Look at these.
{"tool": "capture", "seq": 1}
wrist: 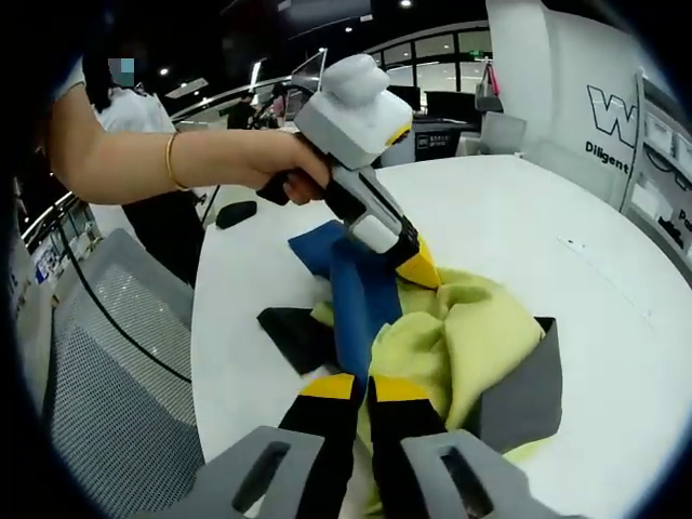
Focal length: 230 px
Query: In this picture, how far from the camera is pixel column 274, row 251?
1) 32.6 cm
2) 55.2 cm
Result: 1) 32.6 cm
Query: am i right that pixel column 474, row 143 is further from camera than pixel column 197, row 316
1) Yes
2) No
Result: 1) Yes
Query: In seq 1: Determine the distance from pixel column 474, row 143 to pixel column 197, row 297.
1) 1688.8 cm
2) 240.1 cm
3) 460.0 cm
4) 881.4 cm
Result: 2) 240.1 cm
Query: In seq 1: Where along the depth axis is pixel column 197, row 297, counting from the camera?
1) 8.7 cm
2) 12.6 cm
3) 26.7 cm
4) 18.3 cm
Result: 3) 26.7 cm
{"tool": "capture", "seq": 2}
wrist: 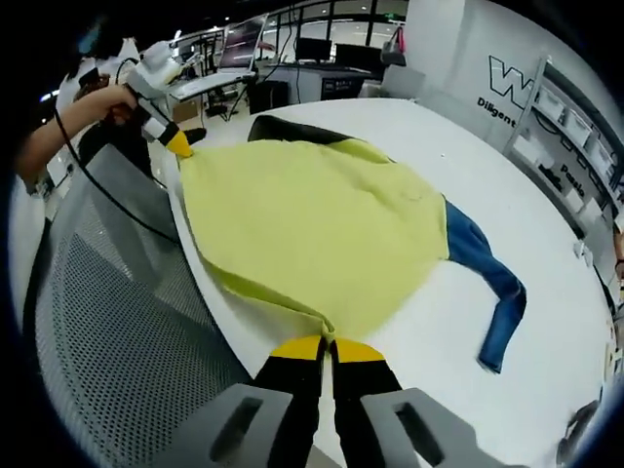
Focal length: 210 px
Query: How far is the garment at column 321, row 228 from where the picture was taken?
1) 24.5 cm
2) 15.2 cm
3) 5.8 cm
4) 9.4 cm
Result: 1) 24.5 cm
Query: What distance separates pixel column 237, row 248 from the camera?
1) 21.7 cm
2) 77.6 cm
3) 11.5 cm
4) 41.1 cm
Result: 1) 21.7 cm
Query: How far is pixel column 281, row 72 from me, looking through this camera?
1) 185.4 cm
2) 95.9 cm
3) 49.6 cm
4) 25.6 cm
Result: 1) 185.4 cm
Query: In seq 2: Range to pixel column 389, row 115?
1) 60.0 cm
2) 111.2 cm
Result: 1) 60.0 cm
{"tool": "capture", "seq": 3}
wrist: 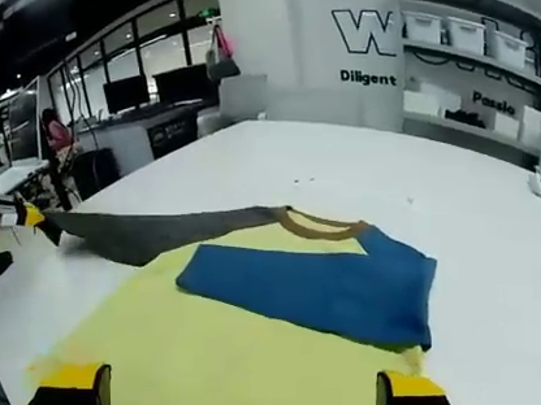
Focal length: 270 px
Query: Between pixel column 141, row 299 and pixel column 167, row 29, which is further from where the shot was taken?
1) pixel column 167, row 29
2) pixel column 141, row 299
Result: 1) pixel column 167, row 29
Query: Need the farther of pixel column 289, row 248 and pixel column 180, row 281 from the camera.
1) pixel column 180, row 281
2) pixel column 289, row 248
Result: 2) pixel column 289, row 248
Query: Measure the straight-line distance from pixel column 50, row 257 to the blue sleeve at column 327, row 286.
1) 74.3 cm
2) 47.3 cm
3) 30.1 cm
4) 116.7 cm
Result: 2) 47.3 cm
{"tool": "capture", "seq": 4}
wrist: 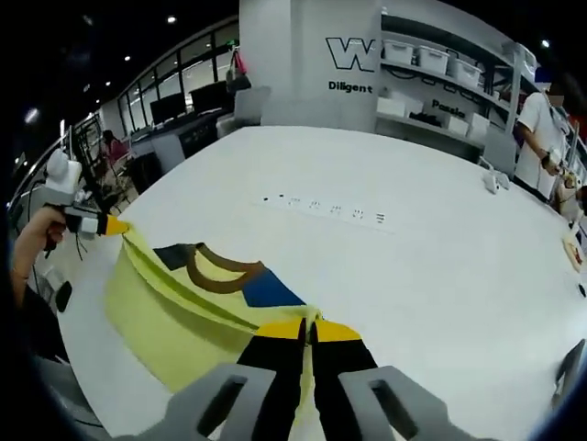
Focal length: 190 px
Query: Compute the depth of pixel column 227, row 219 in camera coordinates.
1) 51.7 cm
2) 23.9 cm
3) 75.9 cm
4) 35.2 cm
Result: 4) 35.2 cm
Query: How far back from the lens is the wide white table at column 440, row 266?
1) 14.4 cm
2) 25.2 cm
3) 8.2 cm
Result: 2) 25.2 cm
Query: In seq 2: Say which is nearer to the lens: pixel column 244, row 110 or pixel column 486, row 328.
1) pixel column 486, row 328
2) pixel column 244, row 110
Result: 1) pixel column 486, row 328
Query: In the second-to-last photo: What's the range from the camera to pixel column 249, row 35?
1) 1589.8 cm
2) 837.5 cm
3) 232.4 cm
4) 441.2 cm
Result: 3) 232.4 cm
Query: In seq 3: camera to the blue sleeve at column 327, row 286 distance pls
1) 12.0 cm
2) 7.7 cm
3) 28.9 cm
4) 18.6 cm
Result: 3) 28.9 cm
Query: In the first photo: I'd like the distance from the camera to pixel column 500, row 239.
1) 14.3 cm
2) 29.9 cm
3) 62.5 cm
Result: 2) 29.9 cm
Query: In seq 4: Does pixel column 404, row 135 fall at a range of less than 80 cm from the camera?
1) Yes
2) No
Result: 2) No
